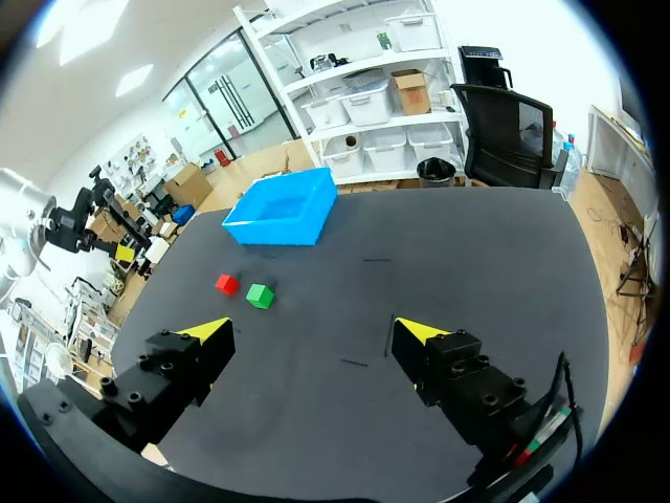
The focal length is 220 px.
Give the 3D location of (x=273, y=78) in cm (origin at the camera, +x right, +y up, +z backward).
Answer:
(-32.6, 111.2, -114.4)

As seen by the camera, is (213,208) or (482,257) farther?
(213,208)

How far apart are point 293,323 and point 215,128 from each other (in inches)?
171.41

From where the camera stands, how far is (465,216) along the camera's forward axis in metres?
0.321

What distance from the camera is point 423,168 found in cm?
124.2

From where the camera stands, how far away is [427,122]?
3.550ft

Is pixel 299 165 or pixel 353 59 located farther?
pixel 299 165

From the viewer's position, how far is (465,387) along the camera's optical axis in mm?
47

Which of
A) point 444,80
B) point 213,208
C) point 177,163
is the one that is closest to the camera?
point 444,80

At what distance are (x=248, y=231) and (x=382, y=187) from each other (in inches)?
52.84

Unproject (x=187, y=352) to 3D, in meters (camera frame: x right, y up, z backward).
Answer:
(-0.051, -0.041, -0.065)

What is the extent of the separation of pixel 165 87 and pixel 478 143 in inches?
204.83

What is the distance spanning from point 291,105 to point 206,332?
5.156 feet

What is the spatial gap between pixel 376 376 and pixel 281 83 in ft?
5.192

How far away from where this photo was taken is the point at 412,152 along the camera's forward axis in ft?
4.472

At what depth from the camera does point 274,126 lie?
3283mm

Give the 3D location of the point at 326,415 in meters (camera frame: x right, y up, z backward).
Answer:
(0.004, -0.206, -0.209)

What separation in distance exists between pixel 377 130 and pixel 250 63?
2702 millimetres

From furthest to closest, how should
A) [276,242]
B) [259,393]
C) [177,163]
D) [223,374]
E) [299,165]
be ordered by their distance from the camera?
[177,163] → [299,165] → [276,242] → [223,374] → [259,393]

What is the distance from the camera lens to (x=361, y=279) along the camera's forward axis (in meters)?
0.326

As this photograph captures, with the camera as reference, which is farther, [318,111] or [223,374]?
[318,111]

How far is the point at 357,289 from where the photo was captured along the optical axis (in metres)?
0.317

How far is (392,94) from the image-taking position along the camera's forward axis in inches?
45.07
